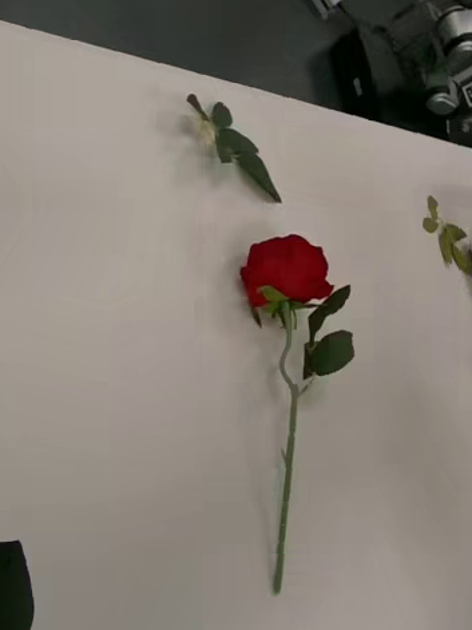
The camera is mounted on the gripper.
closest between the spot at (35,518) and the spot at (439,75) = the spot at (35,518)
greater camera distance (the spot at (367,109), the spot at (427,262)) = the spot at (367,109)
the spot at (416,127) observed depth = 240.0 cm
